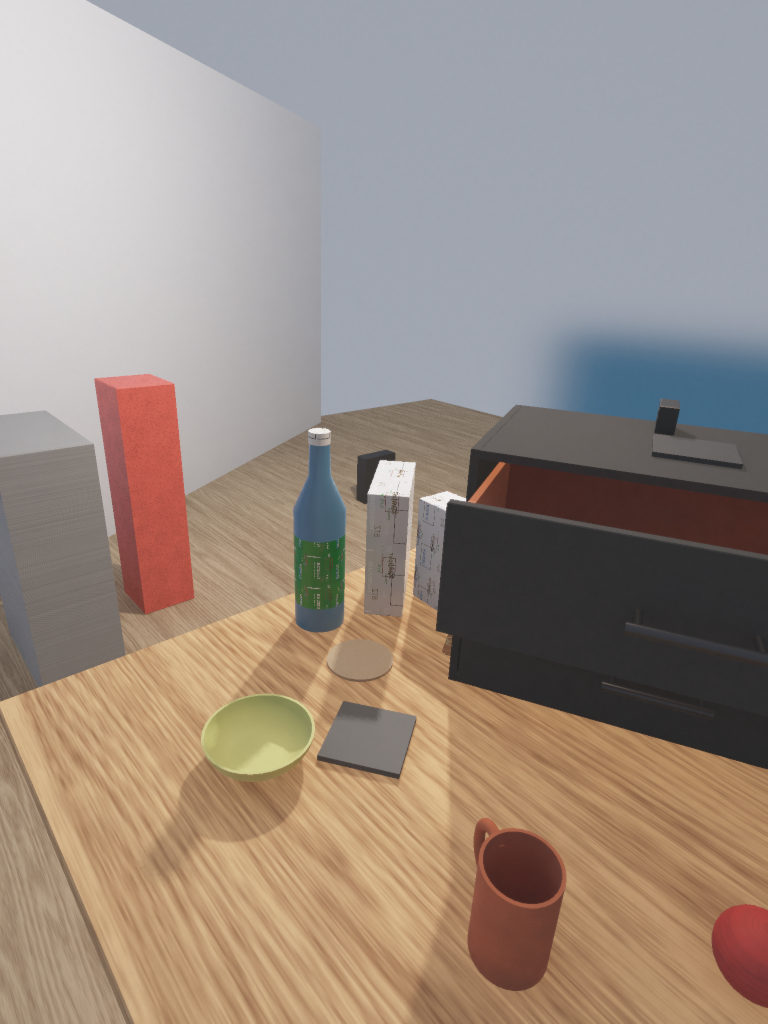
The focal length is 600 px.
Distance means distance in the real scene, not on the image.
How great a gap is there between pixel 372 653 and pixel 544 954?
1.440 ft

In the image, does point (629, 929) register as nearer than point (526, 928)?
No

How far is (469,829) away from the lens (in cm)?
59.2

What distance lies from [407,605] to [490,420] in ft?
18.109

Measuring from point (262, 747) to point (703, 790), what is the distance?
1.599 ft

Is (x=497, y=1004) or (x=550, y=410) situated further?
(x=550, y=410)

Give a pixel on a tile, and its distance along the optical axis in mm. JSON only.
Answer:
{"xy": [368, 739], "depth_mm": 689}

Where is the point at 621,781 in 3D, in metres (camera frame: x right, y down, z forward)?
(0.261, 0.296, 0.656)

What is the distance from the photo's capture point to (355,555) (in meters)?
3.235

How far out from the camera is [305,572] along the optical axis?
0.863 meters

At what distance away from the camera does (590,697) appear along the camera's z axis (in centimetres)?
72.0

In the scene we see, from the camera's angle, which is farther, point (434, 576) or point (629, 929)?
point (434, 576)

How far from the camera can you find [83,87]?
2.721m

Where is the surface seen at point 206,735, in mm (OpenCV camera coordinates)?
(-195, 245, 654)

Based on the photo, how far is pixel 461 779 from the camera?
65.0 cm

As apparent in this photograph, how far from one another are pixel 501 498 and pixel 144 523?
2046mm

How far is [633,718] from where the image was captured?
27.88 inches

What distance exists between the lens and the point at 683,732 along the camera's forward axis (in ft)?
2.263

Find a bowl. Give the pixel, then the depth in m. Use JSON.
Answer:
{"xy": [258, 737], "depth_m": 0.689}
